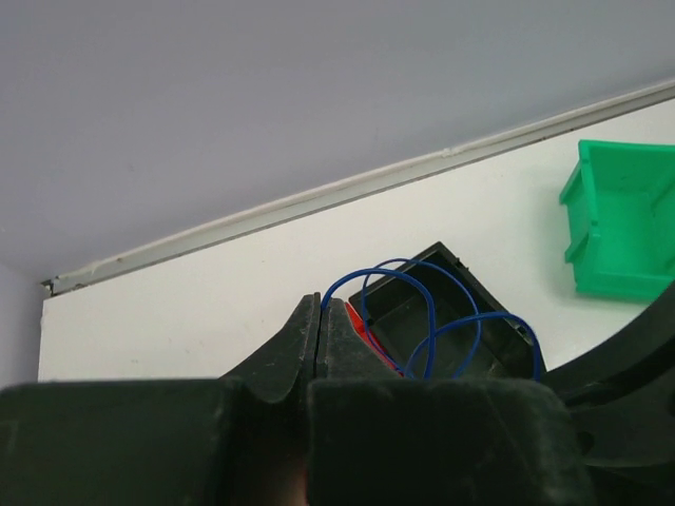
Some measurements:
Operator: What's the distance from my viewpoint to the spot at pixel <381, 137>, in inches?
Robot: That's 22.1 in.
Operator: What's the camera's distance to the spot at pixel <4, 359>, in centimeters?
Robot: That's 48.3 cm.
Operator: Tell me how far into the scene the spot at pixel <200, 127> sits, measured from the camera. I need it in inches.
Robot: It's about 18.1 in away.
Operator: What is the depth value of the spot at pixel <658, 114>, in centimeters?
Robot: Its depth is about 60.1 cm.
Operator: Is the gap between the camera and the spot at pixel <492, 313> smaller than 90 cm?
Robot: yep
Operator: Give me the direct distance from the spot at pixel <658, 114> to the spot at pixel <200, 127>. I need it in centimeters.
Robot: That's roughly 64.3 cm.
